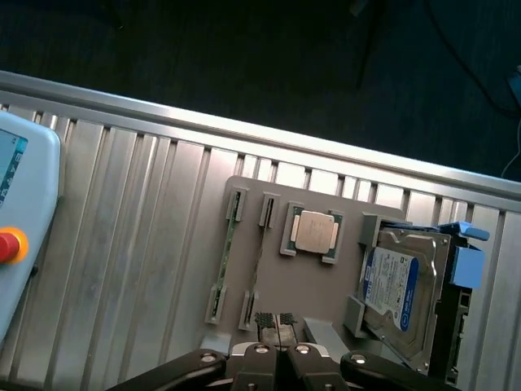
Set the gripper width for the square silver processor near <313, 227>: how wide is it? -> approximately 0.048 meters
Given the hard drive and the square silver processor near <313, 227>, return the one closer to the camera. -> the hard drive
